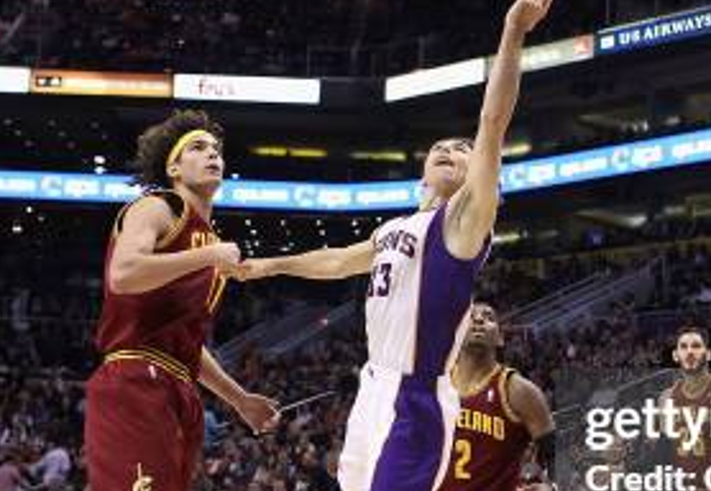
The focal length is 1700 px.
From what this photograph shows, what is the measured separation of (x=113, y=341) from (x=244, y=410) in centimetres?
75

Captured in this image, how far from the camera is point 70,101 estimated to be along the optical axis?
3640 centimetres

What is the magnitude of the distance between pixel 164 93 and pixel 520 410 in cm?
2915

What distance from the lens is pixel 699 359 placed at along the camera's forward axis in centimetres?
989

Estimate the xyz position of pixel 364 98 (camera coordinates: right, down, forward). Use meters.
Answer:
(0.20, -3.17, 36.65)

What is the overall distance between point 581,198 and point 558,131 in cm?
289

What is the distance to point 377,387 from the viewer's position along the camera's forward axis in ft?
21.1

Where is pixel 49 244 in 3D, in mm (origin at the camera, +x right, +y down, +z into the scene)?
(-7400, -28, 41441)

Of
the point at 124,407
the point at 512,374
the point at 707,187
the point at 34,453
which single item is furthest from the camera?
the point at 707,187

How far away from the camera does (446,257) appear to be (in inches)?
253

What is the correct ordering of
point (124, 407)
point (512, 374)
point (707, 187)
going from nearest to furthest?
point (124, 407) → point (512, 374) → point (707, 187)

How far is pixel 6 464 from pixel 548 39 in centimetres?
1355

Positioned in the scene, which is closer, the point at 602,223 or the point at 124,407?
the point at 124,407

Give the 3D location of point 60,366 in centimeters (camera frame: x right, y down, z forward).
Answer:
(-601, 248, 3480)

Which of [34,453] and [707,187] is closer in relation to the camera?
[34,453]

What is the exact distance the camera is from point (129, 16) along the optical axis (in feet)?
125

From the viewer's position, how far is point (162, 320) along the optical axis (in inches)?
244

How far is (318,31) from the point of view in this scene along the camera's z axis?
38.5m

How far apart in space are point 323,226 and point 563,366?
15408mm

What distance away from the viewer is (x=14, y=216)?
4123 centimetres

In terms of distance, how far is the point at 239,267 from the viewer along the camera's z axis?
608 cm

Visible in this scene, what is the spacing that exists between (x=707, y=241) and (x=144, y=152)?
2693cm

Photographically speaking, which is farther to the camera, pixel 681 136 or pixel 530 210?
pixel 530 210
